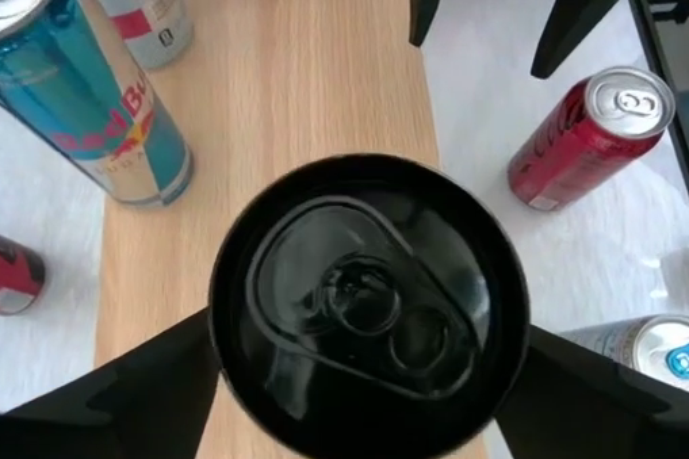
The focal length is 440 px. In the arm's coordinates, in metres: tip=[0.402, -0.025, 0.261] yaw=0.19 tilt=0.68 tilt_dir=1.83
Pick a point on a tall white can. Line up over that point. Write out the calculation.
Tall white can: pixel (153, 22)
Spot straight below the gripper: (343, 324)
Gap right in the picture ≈ -0.099 m
Gap up in the picture ≈ 0.181 m
Picture right, in the arm's axes = (cos(yaw), sin(yaw)) = (cos(0.19), sin(0.19)) = (0.982, 0.189)
Picture up, in the arm's axes = (-sin(yaw), cos(yaw)) = (-0.189, 0.982)
Move = gap right × picture right + gap up × picture up = -0.099 × (0.982, 0.189) + 0.181 × (-0.189, 0.982) = (-0.131, 0.159) m
New position = tip + move = (0.402, -0.025) + (-0.131, 0.159) = (0.271, 0.134) m
Length of the move = √((-0.131)² + 0.159²) = 0.206 m
Lined up to begin with (within 0.02 m)? 0.206 ≥ 0.02, so no
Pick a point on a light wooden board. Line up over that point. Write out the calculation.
Light wooden board: pixel (291, 88)
Spot straight below the gripper: (343, 324)
Gap right in the picture ≈ -0.025 m
Gap up in the picture ≈ 0.158 m
Picture right, in the arm's axes = (cos(yaw), sin(yaw)) = (cos(0.19), sin(0.19)) = (0.982, 0.189)
Picture up, in the arm's axes = (-sin(yaw), cos(yaw)) = (-0.189, 0.982)
Move = gap right × picture right + gap up × picture up = -0.025 × (0.982, 0.189) + 0.158 × (-0.189, 0.982) = (-0.054, 0.150) m
New position = tip + move = (0.402, -0.025) + (-0.054, 0.150) = (0.348, 0.125) m
Length of the move = √((-0.054)² + 0.150²) = 0.159 m
Lined up to begin with (within 0.02 m)? 0.159 ≥ 0.02, so no
